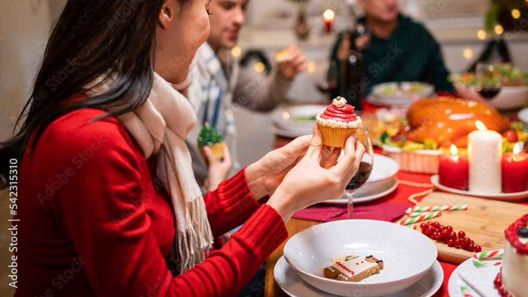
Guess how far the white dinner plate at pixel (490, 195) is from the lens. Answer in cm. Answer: 140 cm
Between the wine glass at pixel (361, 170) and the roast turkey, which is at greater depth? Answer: The roast turkey
